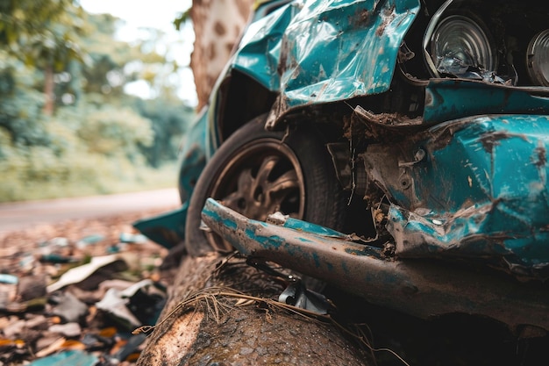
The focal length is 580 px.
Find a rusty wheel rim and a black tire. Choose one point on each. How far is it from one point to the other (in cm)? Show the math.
Rusty wheel rim: at (260, 183), depth ≈ 193.5 cm
Black tire: at (271, 175), depth ≈ 202.5 cm
Difference in the image plane ≈ 4.8 cm
Depth difference = 202.5 − 193.5 = 9.0 cm
Distance = √(difference in the image plane² + depth difference²) = √(4.8² + 9.0²) = 10.2 cm
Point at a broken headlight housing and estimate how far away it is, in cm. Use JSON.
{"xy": [461, 47], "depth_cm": 148.4}
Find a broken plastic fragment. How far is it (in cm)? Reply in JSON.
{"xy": [81, 272], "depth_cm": 252.1}
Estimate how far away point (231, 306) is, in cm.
155.2
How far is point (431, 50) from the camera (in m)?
1.442
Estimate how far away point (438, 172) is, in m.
1.372
